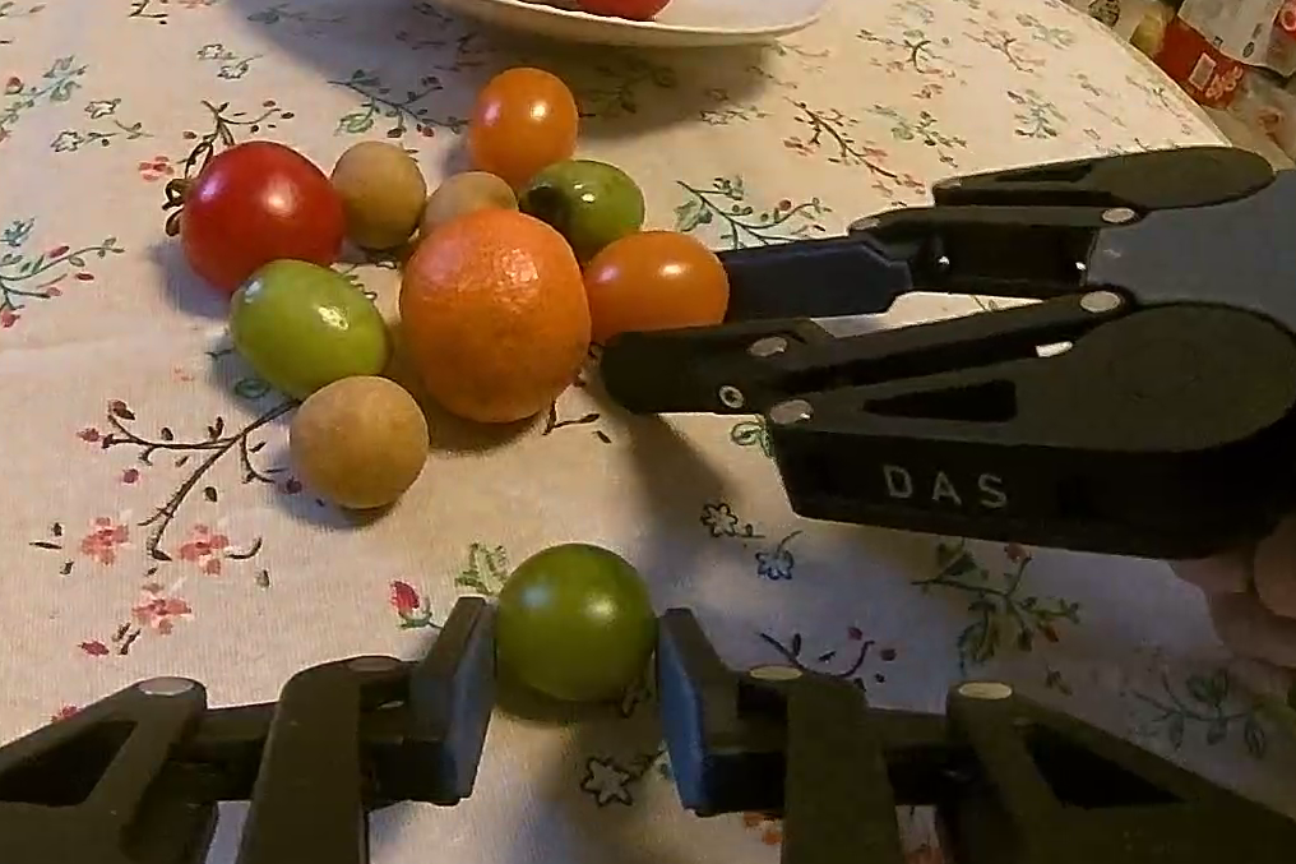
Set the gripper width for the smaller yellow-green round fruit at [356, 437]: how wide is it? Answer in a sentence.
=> I'd say 1.0 in.
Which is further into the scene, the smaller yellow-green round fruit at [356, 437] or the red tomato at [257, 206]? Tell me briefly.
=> Farther: the red tomato
